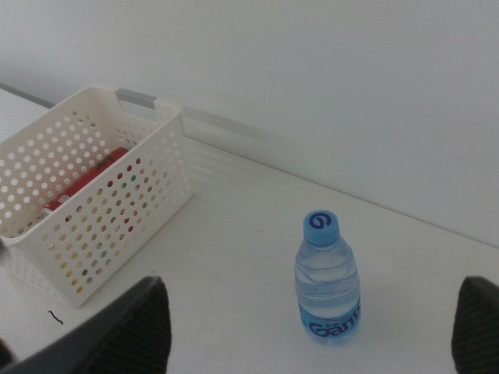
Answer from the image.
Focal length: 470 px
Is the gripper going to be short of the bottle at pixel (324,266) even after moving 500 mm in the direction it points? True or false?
false

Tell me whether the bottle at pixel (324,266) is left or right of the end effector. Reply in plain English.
To line up with the bottle at pixel (324,266), the gripper must shift right.

